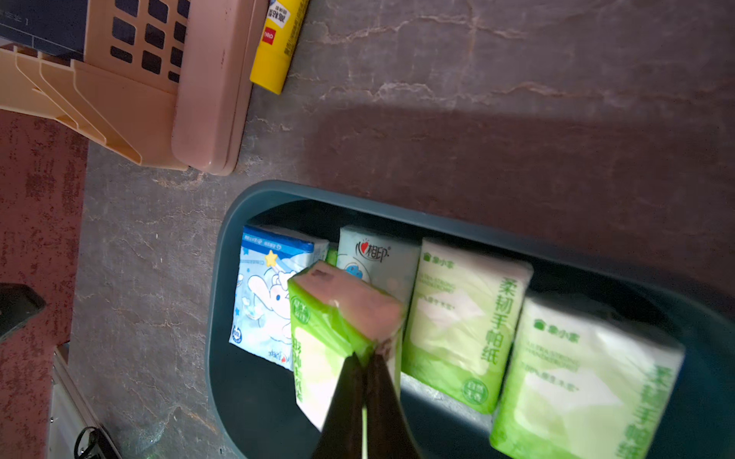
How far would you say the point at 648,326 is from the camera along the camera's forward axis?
107 millimetres

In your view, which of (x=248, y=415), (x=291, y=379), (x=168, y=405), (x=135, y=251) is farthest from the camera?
(x=135, y=251)

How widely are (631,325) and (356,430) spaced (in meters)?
0.119

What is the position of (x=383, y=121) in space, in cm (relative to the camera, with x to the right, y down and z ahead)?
(1.5, -6.8, 18.2)

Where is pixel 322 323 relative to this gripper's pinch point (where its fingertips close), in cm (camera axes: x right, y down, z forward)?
(-1.7, -1.4, 0.8)

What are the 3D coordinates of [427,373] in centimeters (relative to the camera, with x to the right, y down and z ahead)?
(3.5, 7.5, 13.8)

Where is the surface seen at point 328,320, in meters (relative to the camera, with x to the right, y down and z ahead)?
(-0.013, 0.035, 0.101)

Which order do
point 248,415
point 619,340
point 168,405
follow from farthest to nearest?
point 168,405 → point 248,415 → point 619,340

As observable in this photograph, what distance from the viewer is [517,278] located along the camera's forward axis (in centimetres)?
12.1

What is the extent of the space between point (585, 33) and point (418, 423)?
23.2cm

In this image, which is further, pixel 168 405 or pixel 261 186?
pixel 168 405

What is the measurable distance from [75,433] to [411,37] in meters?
0.781

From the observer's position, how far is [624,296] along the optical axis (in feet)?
0.387

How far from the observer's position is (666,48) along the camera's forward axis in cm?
11.8

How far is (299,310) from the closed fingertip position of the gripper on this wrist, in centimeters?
3.6

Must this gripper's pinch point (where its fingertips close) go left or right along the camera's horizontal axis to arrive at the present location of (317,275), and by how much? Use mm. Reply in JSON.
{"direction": "left", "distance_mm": 20}

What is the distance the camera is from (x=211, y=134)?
225 mm

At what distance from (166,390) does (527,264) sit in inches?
16.75

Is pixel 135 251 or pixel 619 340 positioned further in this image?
pixel 135 251

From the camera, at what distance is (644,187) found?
0.401 ft

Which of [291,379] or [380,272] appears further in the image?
[291,379]

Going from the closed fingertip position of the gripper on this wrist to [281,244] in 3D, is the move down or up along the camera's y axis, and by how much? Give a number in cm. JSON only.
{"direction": "up", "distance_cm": 4.0}

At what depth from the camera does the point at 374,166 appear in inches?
7.33

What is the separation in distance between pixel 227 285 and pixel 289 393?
0.316 feet

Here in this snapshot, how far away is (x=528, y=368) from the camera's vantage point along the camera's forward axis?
0.118 metres

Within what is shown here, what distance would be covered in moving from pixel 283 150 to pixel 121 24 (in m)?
0.156

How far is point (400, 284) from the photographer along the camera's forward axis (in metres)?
0.147
